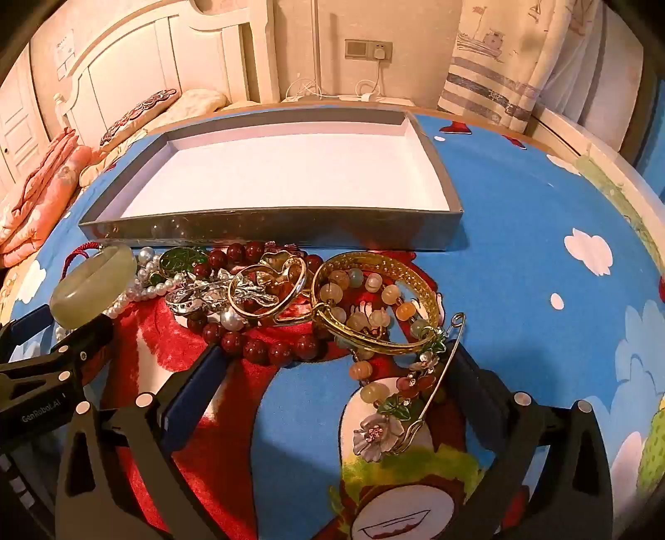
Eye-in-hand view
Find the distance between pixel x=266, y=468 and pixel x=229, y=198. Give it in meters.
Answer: 0.180 m
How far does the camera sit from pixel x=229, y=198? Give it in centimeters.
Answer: 18.1 cm
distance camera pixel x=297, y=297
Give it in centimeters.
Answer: 12.4 cm
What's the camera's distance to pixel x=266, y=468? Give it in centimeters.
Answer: 8.2 cm
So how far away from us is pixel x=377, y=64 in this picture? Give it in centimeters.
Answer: 71.6 cm
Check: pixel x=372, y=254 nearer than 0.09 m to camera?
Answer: no
